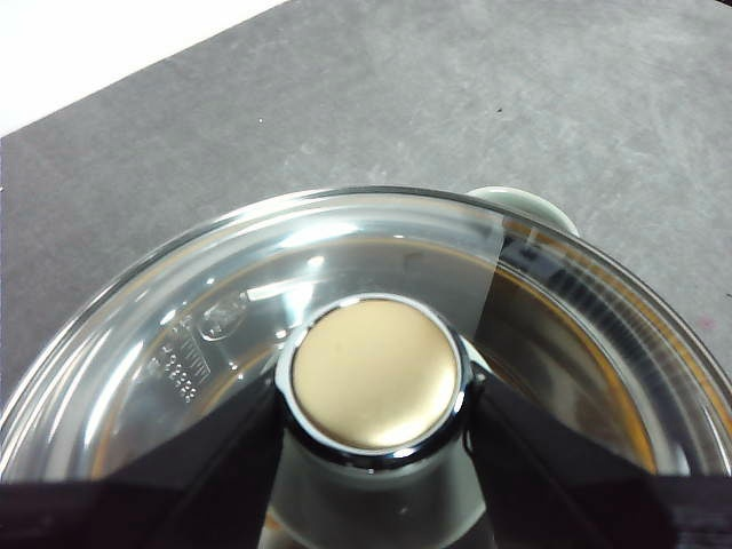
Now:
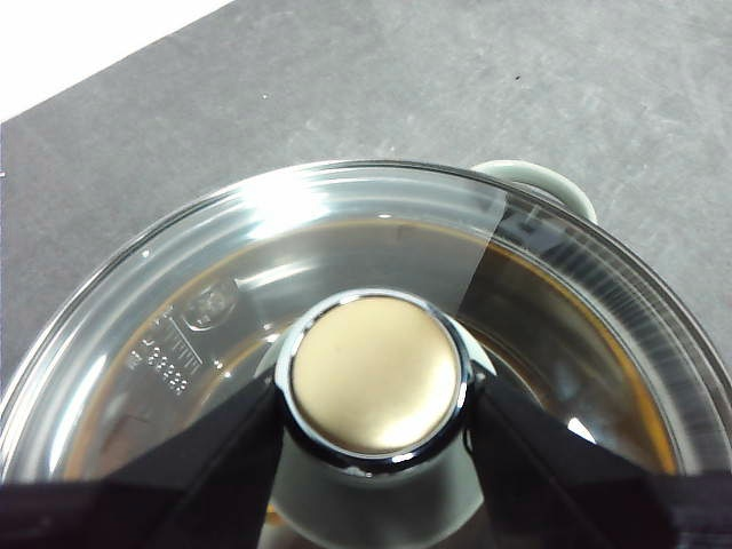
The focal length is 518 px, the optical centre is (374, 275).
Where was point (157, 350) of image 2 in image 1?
[173, 358]
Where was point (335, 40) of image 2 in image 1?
[328, 69]
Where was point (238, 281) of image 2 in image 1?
[249, 294]
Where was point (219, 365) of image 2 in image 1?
[232, 371]
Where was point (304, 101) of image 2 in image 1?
[299, 126]
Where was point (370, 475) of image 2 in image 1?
moved
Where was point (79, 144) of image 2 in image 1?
[78, 161]
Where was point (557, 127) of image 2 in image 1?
[537, 157]
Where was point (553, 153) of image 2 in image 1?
[533, 181]
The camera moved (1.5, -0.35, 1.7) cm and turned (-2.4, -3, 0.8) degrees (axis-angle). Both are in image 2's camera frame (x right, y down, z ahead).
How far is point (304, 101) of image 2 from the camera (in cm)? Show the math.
Same point in image 1: (299, 126)
Lens distortion: small
Corrected for the turn = (299, 126) rotated by (2.4, 3, -0.8) degrees = (323, 104)
Disparity in x = 323 - 304 = 19 px
Pixels from centre = 323 - 374 = -51 px
Depth = (focal length * move right - pixels from centre * move ahead) / disparity = (518 * 1.5 - (-51) * 1.7) / 19 = (777 - (-86.7)) / 19 = 863.7 / 19 = 45.5 cm
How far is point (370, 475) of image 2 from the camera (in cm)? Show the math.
Same point in image 1: it moved, so can't triangulate
Estimated depth ≈ 10.1 cm
